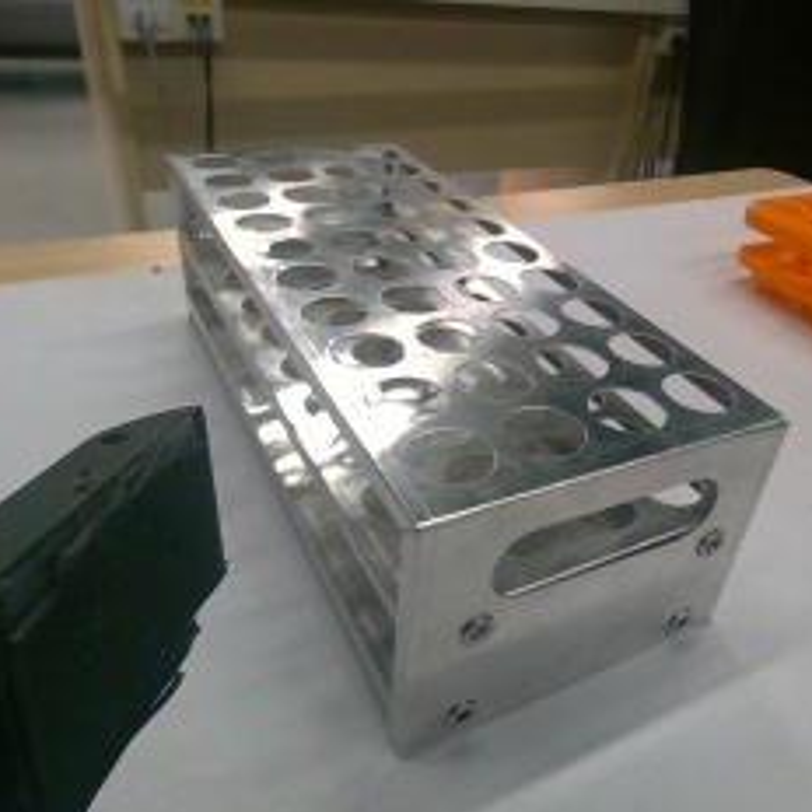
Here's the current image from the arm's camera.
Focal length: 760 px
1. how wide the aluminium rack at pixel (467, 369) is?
Roughly 4.9in
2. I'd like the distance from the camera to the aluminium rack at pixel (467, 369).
Roughly 7.5in
